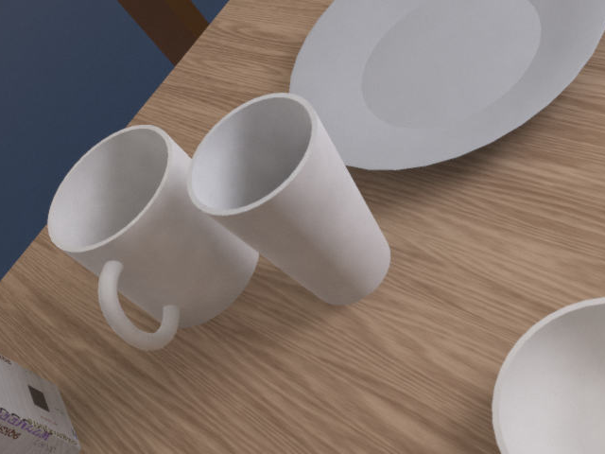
Along the viewing direction, how far away is the spot at (8,120)? 272.8 centimeters
How distant is the mug located at (157,245) from the cup located at (299,213)? 10.6 centimeters
I need to know which is nearer the camera, the mug located at (157,245) or the cup located at (299,213). the cup
Need depth of the spot at (398,26) from the camera. 54.3 centimeters
I want to know how far the spot at (520,392) is from the camera. 33.6 centimeters
Need depth of the spot at (340,261) from the camera. 39.8 centimeters
Depth reading at the spot at (531,357)? 33.9 centimeters
